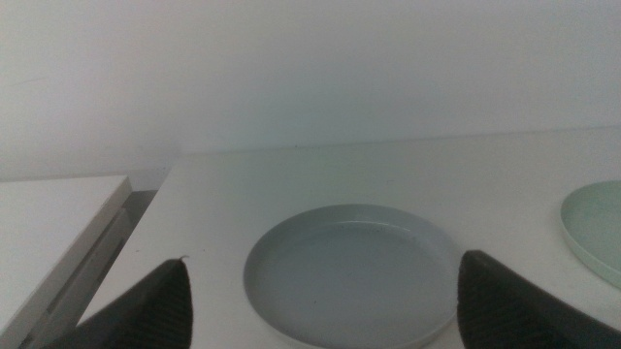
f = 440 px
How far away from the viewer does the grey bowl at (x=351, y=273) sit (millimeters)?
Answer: Somewhere near 376 millimeters.
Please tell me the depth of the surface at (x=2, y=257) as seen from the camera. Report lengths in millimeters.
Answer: Roughly 435 millimeters.
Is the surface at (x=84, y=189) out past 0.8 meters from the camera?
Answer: no
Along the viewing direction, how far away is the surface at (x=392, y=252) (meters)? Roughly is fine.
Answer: Its depth is about 0.40 meters.
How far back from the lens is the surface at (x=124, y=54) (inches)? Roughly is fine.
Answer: Depth: 22 inches.
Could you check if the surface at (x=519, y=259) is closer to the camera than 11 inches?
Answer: no
